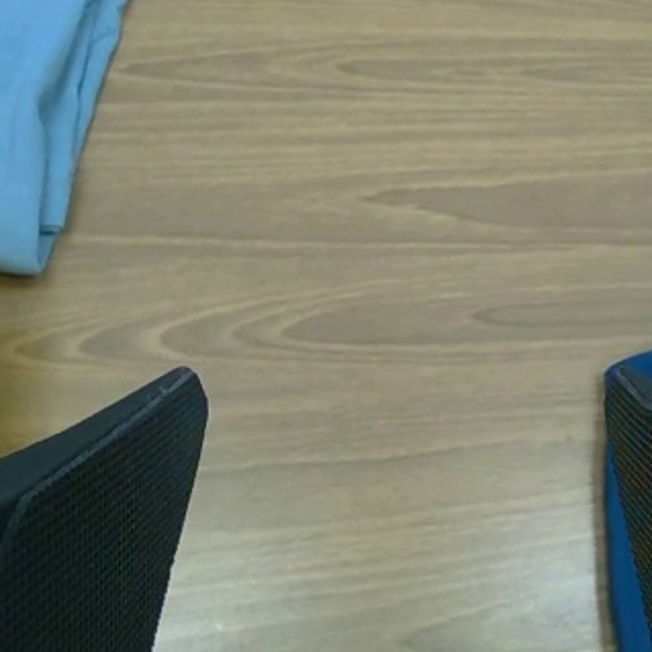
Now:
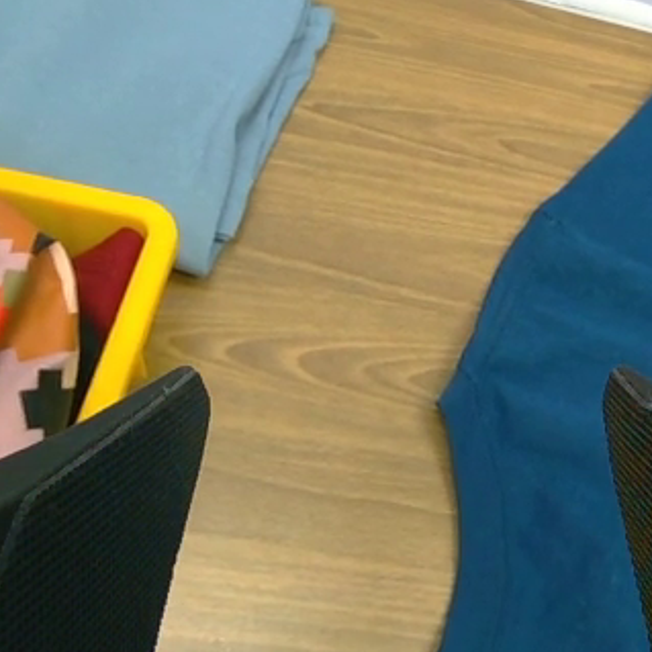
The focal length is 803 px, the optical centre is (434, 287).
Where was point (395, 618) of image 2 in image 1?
[312, 577]
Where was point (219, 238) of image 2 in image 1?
[46, 230]
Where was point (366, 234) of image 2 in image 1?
[210, 192]
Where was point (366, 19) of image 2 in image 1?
out of view
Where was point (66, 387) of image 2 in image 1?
out of view
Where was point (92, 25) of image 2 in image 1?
out of view
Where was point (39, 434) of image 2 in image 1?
out of view
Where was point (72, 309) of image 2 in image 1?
out of view
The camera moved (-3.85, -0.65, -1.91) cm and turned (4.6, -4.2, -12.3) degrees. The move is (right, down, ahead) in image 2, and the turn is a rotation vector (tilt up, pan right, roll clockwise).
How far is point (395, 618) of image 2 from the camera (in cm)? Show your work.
In image 1: (312, 577)
Lens distortion: small
Corrected for the turn = (312, 577) rotated by (-4.6, 4.2, 12.3) degrees = (301, 620)
Parallax in x = 301 - 395 = -94 px
Pixels from centre = 301 - 434 = -133 px
Depth = (focal length × move right - pixels from centre × move ahead) / parallax = (803 × (-3.85) - (-133) × (-1.91)) / (-94) = (-3091.55 - 254.03) / (-94) = -3345.58 / (-94) = 35.6 cm
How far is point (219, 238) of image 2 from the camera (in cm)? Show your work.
In image 1: (46, 230)
Lens distortion: small
Corrected for the turn = (46, 230) rotated by (-4.6, 4.2, 12.3) degrees = (131, 223)
Parallax in x = 131 - 219 = -88 px
Pixels from centre = 131 - 434 = -303 px
Depth = (focal length × move right - pixels from centre × move ahead) / parallax = (803 × (-3.85) - (-303) × (-1.91)) / (-88) = (-3091.55 - 578.73) / (-88) = -3670.28 / (-88) = 41.7 cm
